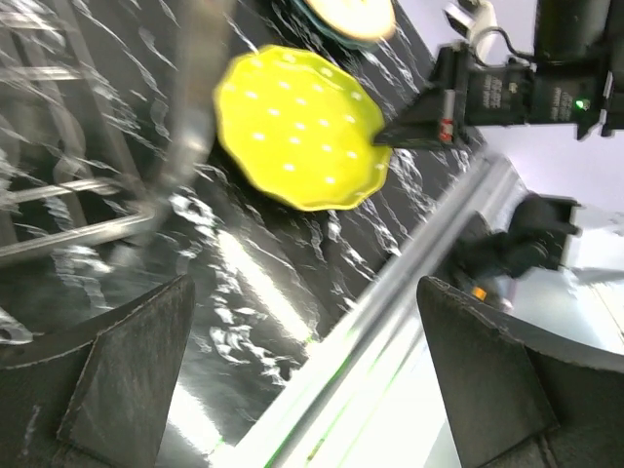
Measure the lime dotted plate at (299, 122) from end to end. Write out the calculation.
Actual size ≈ 19.8 cm
Opposite edges: (245, 55), (359, 202)
Apparent size = √((359 - 245)² + (202 - 55)²) = 186 px
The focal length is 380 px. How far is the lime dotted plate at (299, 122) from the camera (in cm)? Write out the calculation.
Depth = focal length · actual size / apparent size = 380 · 19.8 / 186 = 40.5 cm
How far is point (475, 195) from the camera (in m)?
0.629
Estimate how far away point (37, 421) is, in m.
0.063
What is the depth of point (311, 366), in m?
0.361
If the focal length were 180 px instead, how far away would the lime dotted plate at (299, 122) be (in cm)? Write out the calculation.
Depth = focal length · actual size / apparent size = 180 · 19.8 / 186 = 19.2 cm
